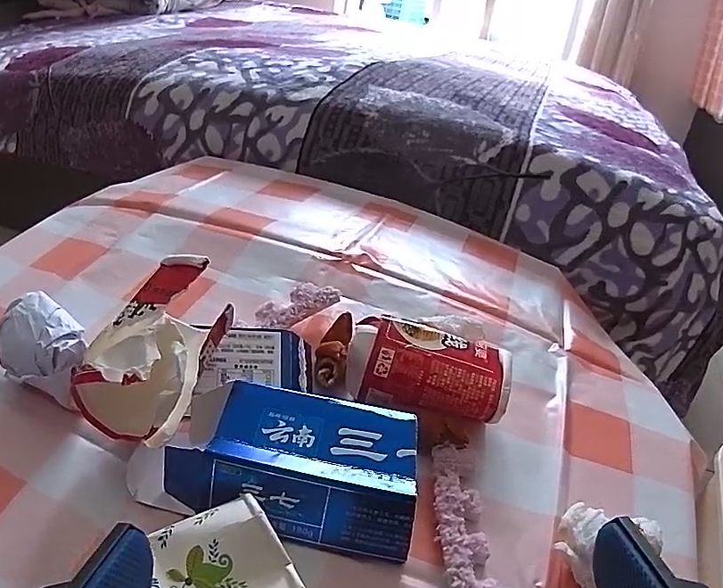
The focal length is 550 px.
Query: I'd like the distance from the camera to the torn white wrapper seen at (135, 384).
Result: Roughly 25.1 cm.
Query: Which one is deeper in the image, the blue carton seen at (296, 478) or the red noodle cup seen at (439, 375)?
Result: The red noodle cup, it's more distant.
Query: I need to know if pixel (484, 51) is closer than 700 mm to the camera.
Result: No.
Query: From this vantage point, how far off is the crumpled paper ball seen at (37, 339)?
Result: Its depth is about 28.6 cm.
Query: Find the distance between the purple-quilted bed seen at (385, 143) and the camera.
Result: Maybe 63.1 cm.
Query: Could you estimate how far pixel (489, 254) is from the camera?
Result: Depth: 54.4 cm.
